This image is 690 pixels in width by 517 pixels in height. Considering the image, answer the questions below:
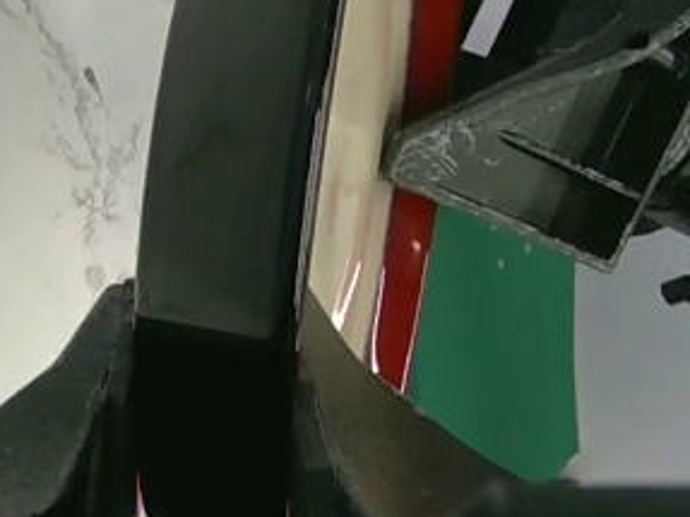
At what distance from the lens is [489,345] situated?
2.433 feet

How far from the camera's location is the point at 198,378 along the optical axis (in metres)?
0.110

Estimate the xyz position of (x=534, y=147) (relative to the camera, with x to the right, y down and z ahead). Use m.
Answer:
(0.052, -0.031, 0.269)

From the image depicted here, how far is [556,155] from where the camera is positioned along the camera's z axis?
0.274 meters

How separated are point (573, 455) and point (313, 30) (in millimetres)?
856

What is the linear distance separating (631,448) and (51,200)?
62.8cm

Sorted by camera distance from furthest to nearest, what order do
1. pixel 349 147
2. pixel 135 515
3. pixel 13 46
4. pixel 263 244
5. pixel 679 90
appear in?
1. pixel 13 46
2. pixel 679 90
3. pixel 349 147
4. pixel 135 515
5. pixel 263 244

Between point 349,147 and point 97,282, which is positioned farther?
point 97,282

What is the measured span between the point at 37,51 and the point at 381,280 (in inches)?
10.65

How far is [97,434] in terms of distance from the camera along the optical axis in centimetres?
8.9

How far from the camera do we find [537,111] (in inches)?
10.47

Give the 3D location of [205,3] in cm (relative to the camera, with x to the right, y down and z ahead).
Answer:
(-1.6, -3.0, 10.8)

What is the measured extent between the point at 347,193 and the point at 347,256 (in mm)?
18

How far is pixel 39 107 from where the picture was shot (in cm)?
45.4

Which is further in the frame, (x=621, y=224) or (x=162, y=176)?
(x=621, y=224)

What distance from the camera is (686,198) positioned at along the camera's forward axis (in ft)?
1.147

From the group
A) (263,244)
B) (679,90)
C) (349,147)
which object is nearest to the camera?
(263,244)

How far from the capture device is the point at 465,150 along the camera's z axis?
0.258m

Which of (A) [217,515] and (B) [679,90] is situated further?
(B) [679,90]

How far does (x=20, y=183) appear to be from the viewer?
0.438 m

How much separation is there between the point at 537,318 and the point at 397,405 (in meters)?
0.743

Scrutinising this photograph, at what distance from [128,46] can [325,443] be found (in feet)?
1.516

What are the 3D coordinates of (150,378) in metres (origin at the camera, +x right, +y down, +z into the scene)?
(-0.024, 0.015, 0.114)
